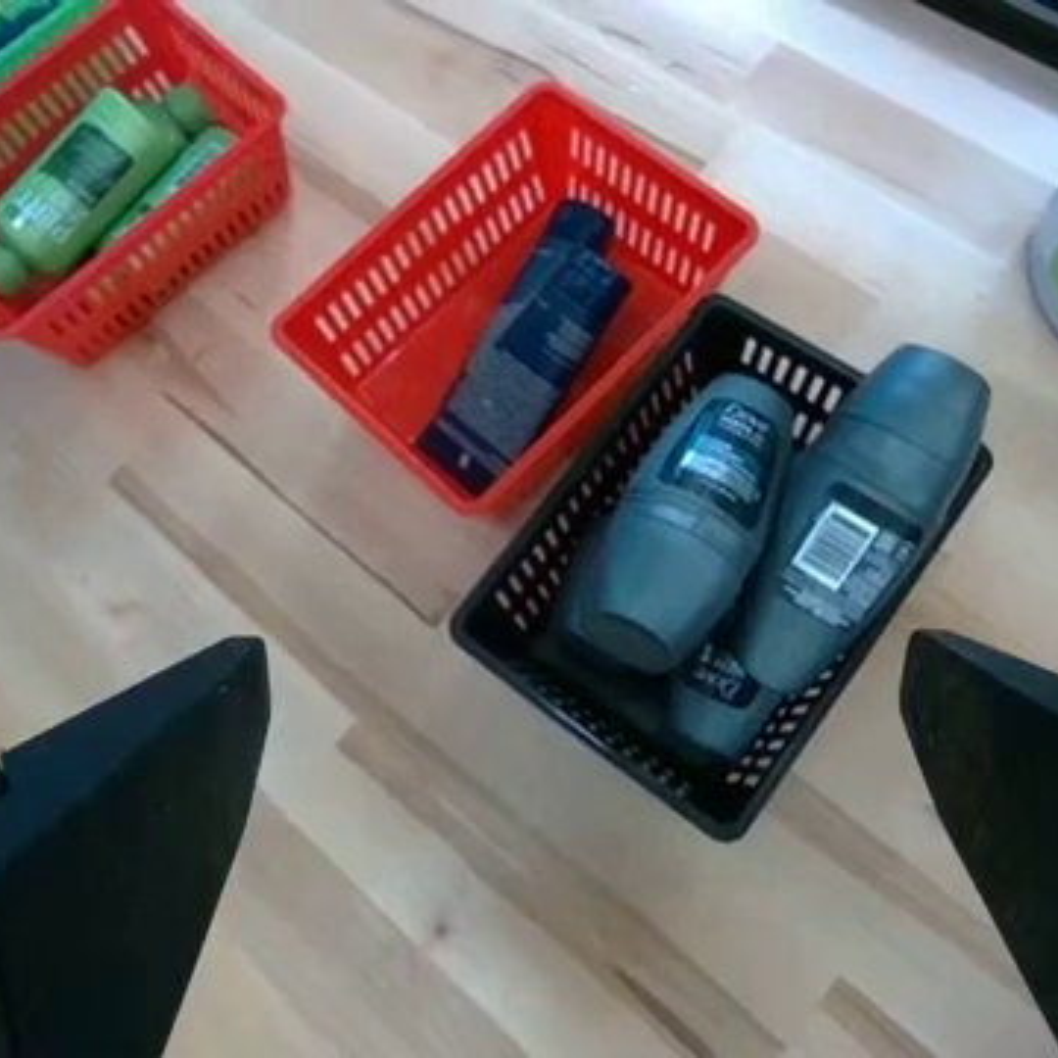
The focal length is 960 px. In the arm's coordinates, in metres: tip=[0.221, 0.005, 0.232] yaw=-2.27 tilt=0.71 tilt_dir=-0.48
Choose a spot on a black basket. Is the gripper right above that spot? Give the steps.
Black basket: at (812, 377)
Spot straight below the gripper: (669, 786)
Error right in the picture ~ 0.056 m
Error up in the picture ~ 0.137 m
Picture right, in the arm's axes = (cos(yaw), sin(yaw)) = (cos(-2.27), sin(-2.27)) = (-0.644, -0.765)
Picture up, in the arm's axes = (-sin(yaw), cos(yaw)) = (0.765, -0.644)
Move = error right * picture right + error up * picture up = 0.056 * (-0.644, -0.765) + 0.137 * (0.765, -0.644) = (0.069, -0.131) m
New position = tip + move = (0.221, 0.005) + (0.069, -0.131) = (0.290, -0.126) m
Distance to move = sqrt(0.069**2 + (-0.131)**2) = 0.148 m
Lined up (within 0.02 m)? 0.148 >= 0.02, so no
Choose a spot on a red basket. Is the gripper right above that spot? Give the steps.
Red basket: at (142, 48)
Spot straight below the gripper: (669, 786)
Error right in the picture ~ -0.225 m
Error up in the picture ~ 0.332 m
Picture right, in the arm's axes = (cos(yaw), sin(yaw)) = (cos(-2.27), sin(-2.27)) = (-0.644, -0.765)
Picture up, in the arm's axes = (-sin(yaw), cos(yaw)) = (0.765, -0.644)
Move = error right * picture right + error up * picture up = -0.225 * (-0.644, -0.765) + 0.332 * (0.765, -0.644) = (0.399, -0.042) m
New position = tip + move = (0.221, 0.005) + (0.399, -0.042) = (0.620, -0.037) m
Distance to move = sqrt(0.399**2 + (-0.042)**2) = 0.401 m
Lined up (within 0.02 m)? 0.401 >= 0.02, so no
